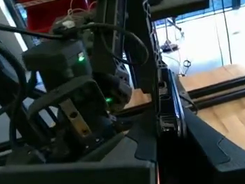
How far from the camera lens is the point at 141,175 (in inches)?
1.48

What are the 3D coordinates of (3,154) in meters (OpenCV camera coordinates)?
(-0.347, 0.181, 0.727)

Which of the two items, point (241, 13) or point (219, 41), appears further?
point (241, 13)

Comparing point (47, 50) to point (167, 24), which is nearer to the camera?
point (47, 50)

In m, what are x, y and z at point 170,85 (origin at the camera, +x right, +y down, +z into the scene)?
(0.023, -0.003, 0.107)

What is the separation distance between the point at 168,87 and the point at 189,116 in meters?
0.019

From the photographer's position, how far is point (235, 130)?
0.549m

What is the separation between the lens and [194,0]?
0.891 metres

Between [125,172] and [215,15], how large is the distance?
3826 mm

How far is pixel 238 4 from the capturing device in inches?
130.83

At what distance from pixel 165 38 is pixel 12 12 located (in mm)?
1757

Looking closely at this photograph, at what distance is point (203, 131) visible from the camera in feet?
0.256

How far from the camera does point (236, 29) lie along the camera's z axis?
2845 millimetres

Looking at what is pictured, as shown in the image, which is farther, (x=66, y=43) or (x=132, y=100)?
(x=132, y=100)

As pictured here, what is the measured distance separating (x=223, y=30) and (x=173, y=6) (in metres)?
2.387

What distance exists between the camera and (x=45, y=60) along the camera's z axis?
244mm

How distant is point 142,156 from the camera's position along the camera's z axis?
0.064m
